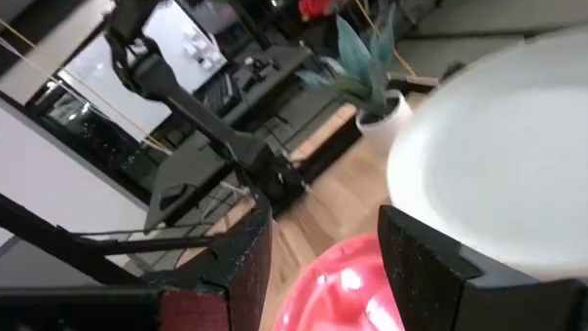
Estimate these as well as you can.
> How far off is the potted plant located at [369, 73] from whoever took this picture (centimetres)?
53.3
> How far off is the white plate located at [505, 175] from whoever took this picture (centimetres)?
24.8
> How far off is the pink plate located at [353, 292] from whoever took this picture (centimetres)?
26.0
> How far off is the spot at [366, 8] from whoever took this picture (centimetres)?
313.4
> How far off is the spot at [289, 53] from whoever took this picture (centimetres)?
110.1
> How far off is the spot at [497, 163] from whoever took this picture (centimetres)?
25.9
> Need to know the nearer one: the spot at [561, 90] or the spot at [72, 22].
spot at [561, 90]
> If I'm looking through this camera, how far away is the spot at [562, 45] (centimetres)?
25.6
